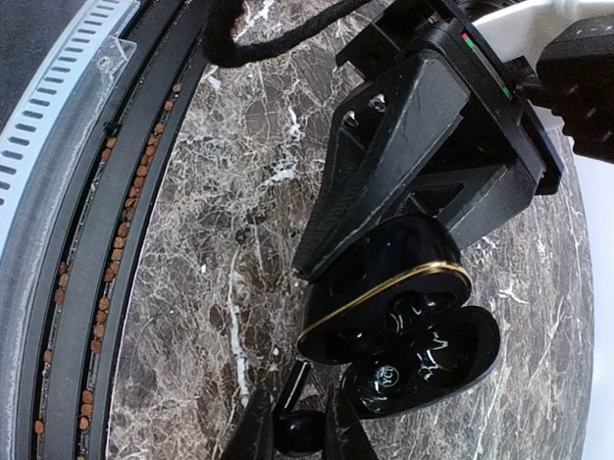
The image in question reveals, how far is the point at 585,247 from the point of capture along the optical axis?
1.577 feet

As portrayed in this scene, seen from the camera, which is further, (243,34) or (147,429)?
(243,34)

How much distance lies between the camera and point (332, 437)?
6.6 cm

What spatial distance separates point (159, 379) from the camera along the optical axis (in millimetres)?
174

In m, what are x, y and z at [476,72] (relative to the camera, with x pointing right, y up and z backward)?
(0.056, 0.052, -0.093)

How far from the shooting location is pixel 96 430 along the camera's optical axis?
14.8 cm

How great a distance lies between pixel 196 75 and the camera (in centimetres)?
23.5

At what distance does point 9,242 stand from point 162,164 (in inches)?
4.56

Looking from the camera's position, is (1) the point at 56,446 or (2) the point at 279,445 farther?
(1) the point at 56,446

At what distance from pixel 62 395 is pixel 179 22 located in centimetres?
29.8

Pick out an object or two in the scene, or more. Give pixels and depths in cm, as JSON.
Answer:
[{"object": "small black stemmed earbud", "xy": [300, 428], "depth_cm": 7.7}]

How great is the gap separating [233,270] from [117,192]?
0.301ft

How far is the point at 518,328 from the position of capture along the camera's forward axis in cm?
32.6

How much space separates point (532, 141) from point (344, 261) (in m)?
0.093

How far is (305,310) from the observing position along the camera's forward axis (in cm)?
9.6

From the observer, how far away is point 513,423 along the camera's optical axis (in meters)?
0.293

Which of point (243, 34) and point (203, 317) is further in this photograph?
point (243, 34)

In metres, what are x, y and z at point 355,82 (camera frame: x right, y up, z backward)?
(0.048, 0.143, -0.304)
